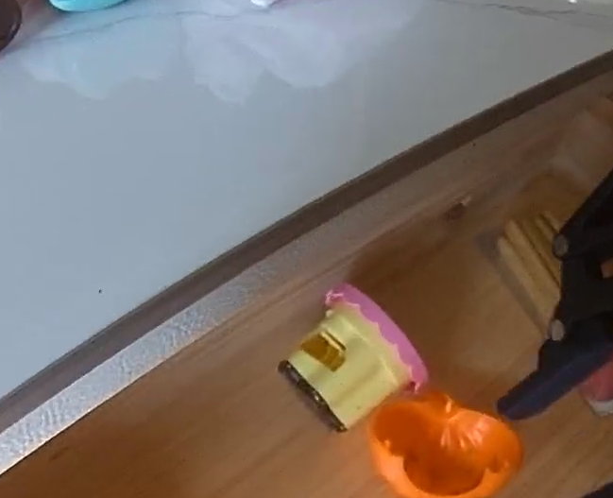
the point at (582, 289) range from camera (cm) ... 22.1
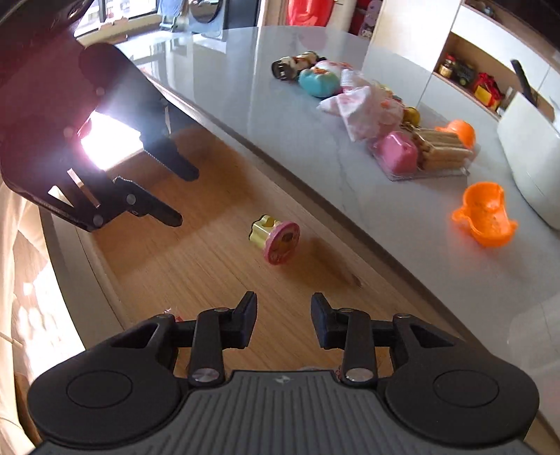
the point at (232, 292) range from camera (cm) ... 25.3
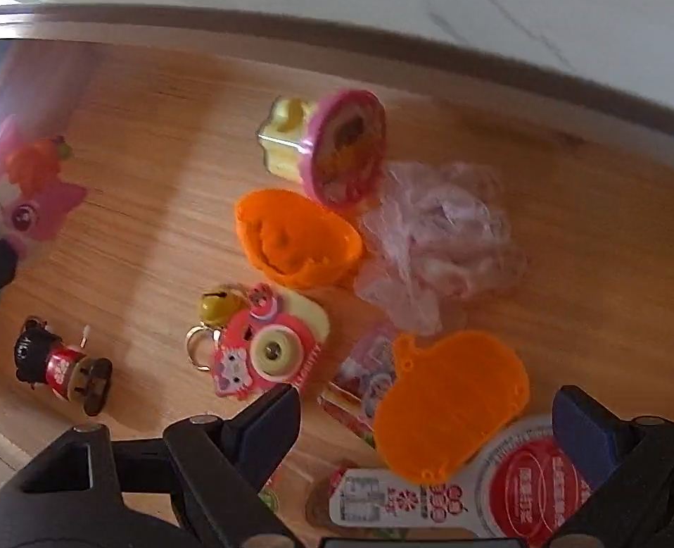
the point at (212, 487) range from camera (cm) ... 7.1
